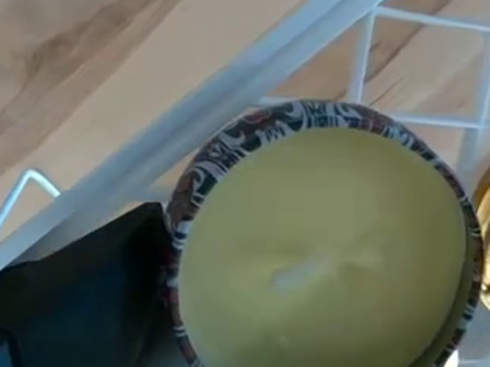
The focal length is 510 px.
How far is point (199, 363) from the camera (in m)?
0.091
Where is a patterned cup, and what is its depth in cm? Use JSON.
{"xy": [274, 123], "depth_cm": 8.8}
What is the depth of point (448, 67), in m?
0.291
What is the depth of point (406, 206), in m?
0.096
